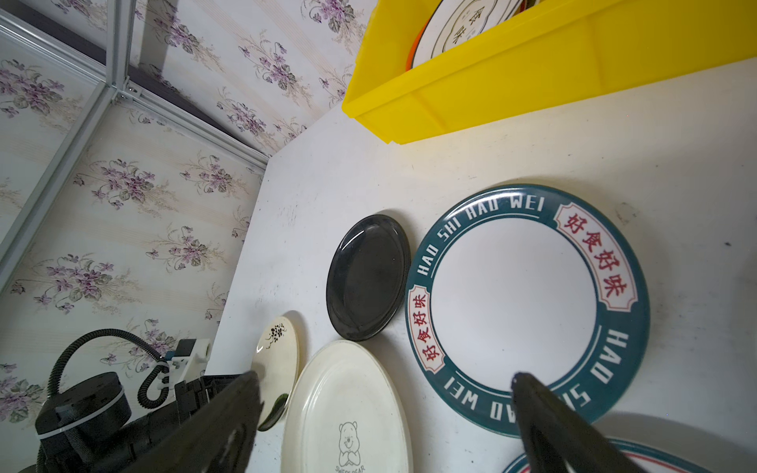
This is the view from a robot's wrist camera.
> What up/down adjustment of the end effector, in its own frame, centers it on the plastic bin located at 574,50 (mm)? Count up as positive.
112
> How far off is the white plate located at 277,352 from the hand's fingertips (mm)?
416
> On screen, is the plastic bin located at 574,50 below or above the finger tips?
above
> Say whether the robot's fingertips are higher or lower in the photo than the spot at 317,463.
higher
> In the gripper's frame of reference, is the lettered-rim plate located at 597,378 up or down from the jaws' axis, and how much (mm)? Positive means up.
-56
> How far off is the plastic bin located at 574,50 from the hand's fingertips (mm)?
238
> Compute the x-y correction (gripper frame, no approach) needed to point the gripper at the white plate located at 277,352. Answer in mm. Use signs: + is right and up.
-174, -279
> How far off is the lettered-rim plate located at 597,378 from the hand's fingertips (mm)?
148
